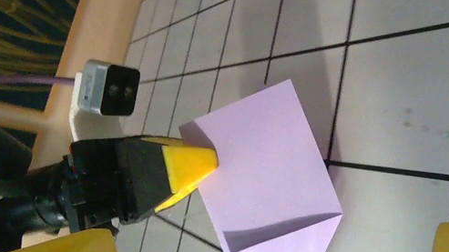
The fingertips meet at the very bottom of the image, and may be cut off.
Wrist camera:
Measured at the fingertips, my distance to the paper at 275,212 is 0.168 metres.
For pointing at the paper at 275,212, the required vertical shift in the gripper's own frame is down.
